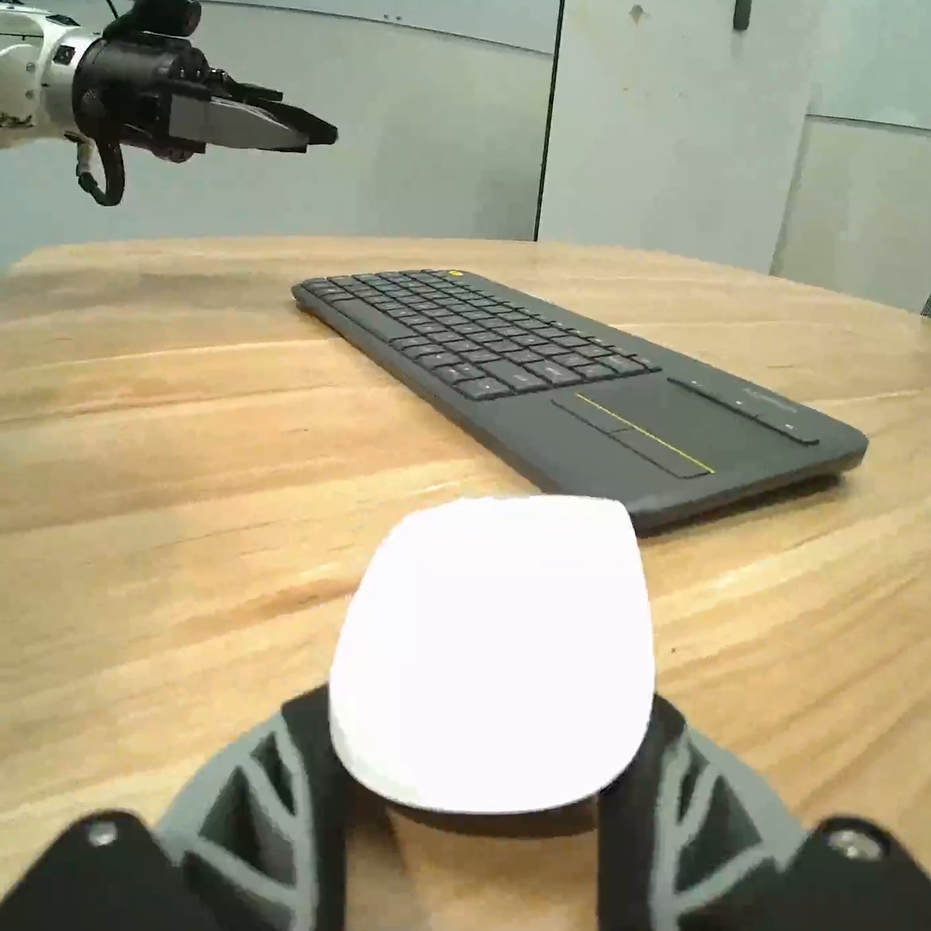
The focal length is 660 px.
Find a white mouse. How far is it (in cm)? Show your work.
Location: (494, 652)
Edge pixels: (333, 659), (653, 651)
Size in the image = √((653 − 333)² + (659 − 651)²) = 320 px
Physical size ≈ 6.0 cm
Depth = focal length × physical size ÷ size in the image = 660 × 6.0 ÷ 320 = 12.4 cm
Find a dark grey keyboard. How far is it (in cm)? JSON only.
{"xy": [482, 344], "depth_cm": 32.2}
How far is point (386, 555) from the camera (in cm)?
15.1
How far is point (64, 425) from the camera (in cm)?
23.6
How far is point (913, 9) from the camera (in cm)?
204.8
